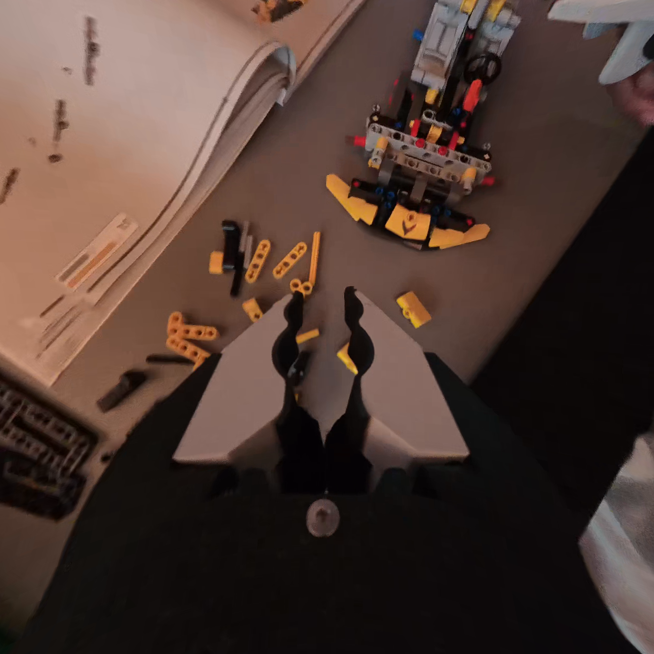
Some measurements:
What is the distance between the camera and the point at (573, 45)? Close to 235 mm.
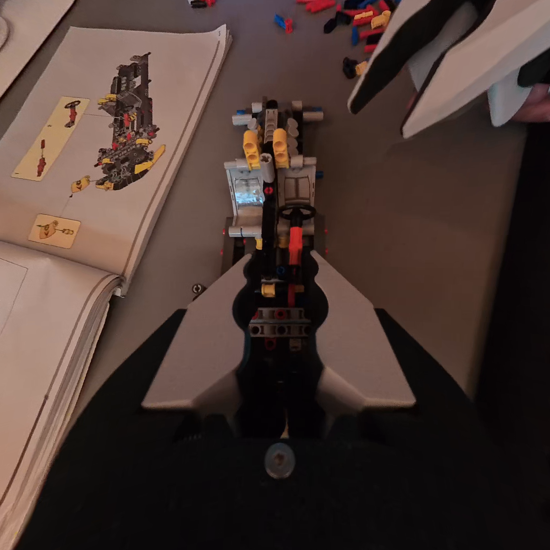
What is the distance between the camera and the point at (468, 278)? Close to 161 mm.
